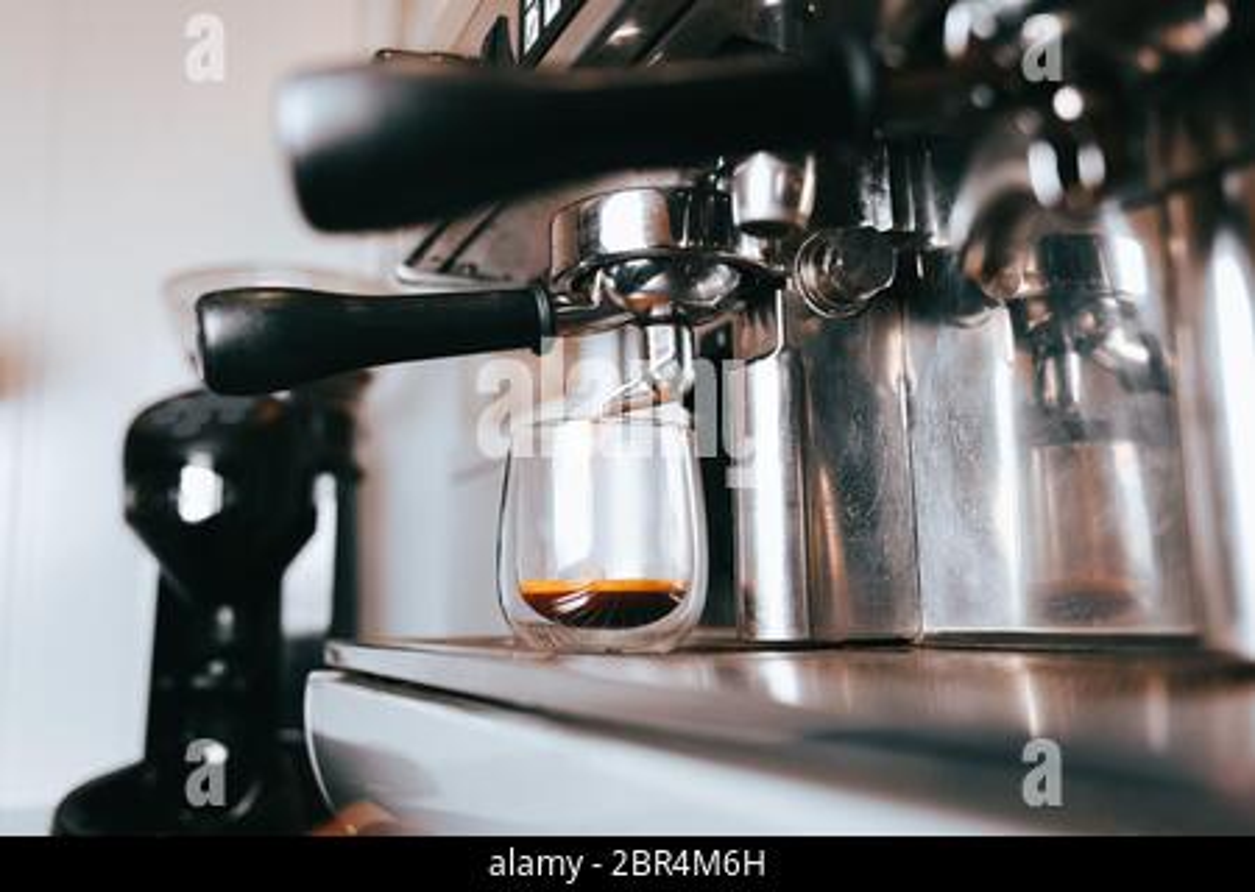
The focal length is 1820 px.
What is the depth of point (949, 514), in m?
0.620
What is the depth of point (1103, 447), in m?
0.553
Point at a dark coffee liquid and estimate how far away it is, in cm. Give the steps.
Location: (603, 600)
Edge pixels: (522, 597), (681, 600)
Span in the image = sqrt((681 - 522)**2 + (600 - 597)**2) = 159 px
Physical span ~ 5.2 cm
Depth = focal length * physical span / span in the image = 1820 * 5.2 / 159 = 59.5 cm
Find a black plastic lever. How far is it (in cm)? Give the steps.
Location: (542, 129)
Edge pixels: (291, 157), (871, 90)
Span in the image = sqrt((871 - 291)**2 + (157 - 90)**2) = 584 px
Physical span ~ 12.9 cm
Depth = focal length * physical span / span in the image = 1820 * 12.9 / 584 = 40.2 cm
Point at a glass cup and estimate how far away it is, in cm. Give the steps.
Location: (603, 533)
Edge pixels: (595, 650), (612, 416)
Span in the image = sqrt((612 - 595)**2 + (650 - 416)**2) = 235 px
Physical span ~ 7.8 cm
Depth = focal length * physical span / span in the image = 1820 * 7.8 / 235 = 60.4 cm
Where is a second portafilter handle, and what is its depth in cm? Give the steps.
Location: (352, 333)
Edge pixels: (199, 344), (550, 316)
Span in the image = sqrt((550 - 199)**2 + (344 - 316)**2) = 352 px
Physical span ~ 10.8 cm
Depth = focal length * physical span / span in the image = 1820 * 10.8 / 352 = 55.8 cm
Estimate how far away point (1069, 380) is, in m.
0.568
